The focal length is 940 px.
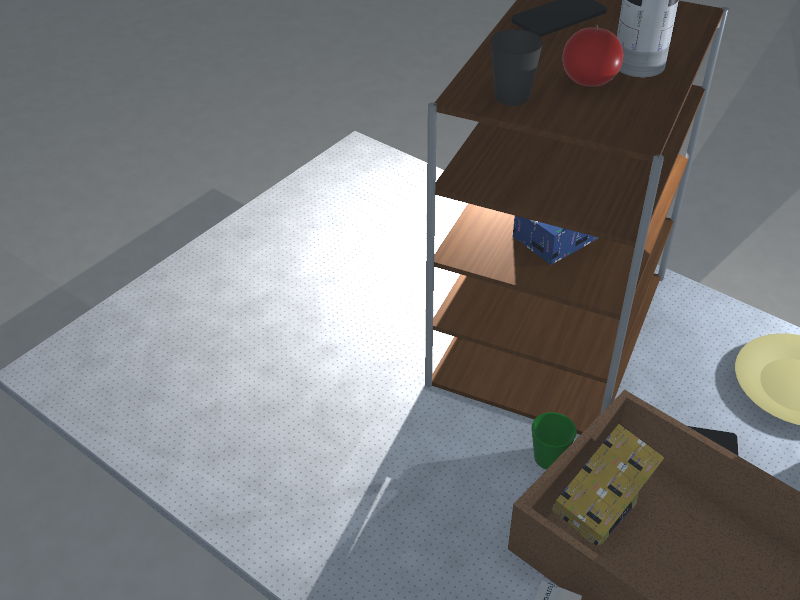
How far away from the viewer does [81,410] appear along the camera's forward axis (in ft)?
5.520

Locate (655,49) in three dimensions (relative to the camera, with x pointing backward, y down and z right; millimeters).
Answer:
(-1338, -355, 363)

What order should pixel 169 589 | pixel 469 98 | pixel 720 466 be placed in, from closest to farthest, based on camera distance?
pixel 469 98 < pixel 720 466 < pixel 169 589

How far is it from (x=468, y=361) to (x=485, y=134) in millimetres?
442

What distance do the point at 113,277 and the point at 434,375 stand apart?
71.98 inches

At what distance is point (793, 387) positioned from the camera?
1698 mm

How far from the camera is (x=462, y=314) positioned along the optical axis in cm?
163.0

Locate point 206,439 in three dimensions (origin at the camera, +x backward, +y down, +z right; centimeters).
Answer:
(-163.2, 24.1, -33.5)

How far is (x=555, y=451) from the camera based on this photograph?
152.7 cm

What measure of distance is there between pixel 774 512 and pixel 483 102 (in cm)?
76.2

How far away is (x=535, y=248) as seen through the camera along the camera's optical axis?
151.8cm

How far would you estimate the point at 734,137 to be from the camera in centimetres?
378.7

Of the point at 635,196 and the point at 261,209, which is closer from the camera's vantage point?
the point at 635,196

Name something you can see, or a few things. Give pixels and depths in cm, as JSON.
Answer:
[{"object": "cup", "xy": [514, 66], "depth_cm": 126.4}, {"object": "phone", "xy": [557, 15], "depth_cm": 149.2}]

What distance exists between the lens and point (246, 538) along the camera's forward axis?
148.6 centimetres

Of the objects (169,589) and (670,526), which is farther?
(169,589)

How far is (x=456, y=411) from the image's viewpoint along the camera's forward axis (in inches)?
65.79

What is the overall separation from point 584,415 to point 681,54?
62.4 centimetres
